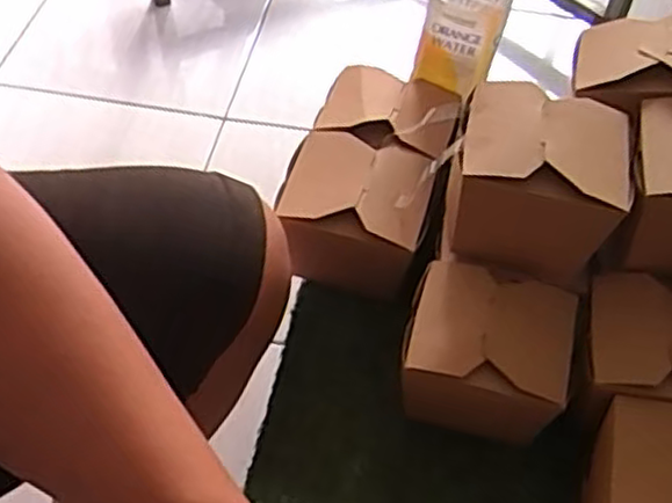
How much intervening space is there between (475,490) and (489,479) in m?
0.01

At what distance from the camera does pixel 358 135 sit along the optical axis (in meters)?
0.57

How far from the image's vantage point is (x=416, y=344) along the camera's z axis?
482 millimetres

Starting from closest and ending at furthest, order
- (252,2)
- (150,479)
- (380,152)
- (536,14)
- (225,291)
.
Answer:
(150,479) < (225,291) < (380,152) < (536,14) < (252,2)

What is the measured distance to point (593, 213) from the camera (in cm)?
45.0

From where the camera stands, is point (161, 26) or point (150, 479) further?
point (161, 26)

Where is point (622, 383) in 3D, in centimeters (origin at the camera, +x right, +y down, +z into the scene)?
(17.0, 7.8, 46.8)

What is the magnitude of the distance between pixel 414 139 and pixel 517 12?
42.27 inches

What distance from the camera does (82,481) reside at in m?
0.36

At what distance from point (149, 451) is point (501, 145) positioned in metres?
0.25

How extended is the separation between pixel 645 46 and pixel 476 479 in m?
0.30

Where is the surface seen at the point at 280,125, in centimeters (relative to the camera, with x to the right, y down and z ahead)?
(-9.3, -21.0, 134.5)

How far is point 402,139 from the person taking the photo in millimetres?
565

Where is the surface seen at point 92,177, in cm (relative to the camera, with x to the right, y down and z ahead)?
(-14.0, -4.2, 46.8)

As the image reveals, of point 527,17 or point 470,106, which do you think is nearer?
point 470,106

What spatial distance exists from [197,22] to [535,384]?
155.7cm

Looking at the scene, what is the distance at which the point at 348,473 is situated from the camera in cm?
51.0

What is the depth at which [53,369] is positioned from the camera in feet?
1.13

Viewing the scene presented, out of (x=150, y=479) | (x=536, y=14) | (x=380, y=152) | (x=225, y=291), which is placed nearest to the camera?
(x=150, y=479)

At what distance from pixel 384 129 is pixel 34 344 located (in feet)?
1.00

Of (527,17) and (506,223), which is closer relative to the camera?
(506,223)

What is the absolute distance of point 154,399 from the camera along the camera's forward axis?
1.204 feet

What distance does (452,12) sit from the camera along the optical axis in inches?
22.97
